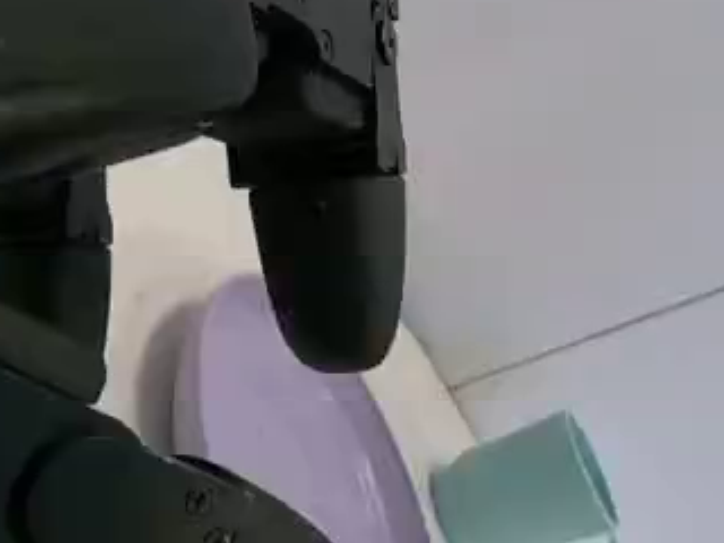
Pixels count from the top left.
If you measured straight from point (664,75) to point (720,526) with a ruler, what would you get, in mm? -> 371 mm
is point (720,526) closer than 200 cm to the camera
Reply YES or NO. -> YES
